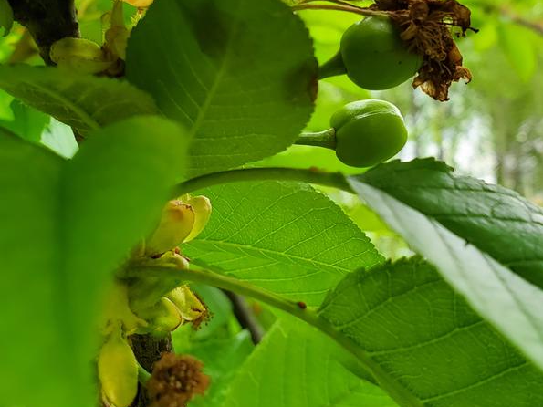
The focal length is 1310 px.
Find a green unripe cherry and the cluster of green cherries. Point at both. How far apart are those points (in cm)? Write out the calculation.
Green unripe cherry: at (368, 132), depth ≈ 18.3 cm
Cluster of green cherries: at (369, 116), depth ≈ 18.3 cm
Offset in the image plane ≈ 0.2 cm
Depth offset = 18.3 − 18.3 = 0.0 cm
Total distance = √(offset in the image plane² + depth offset²) = √(0.2² + 0.0²) = 0.2 cm
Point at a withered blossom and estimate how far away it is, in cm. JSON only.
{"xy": [428, 34], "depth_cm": 18.3}
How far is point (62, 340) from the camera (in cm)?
13.0
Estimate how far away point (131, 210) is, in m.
0.134
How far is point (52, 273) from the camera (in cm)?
13.5
